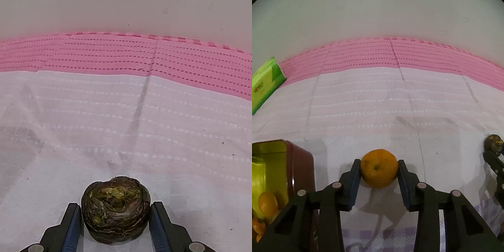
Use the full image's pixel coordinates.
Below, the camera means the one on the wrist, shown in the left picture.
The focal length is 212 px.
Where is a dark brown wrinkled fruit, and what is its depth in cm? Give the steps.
Location: (115, 212)
Endpoints: (83, 219), (151, 201)
Size in pixels = √((151 - 83)² + (219 - 201)²) = 70 px
Real size ≈ 3.8 cm
Distance from the camera = focal length · real size / size in pixels = 212 · 3.8 / 70 = 11.5 cm
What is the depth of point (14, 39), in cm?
35.9
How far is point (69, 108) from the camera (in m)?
0.196
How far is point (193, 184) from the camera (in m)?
0.138
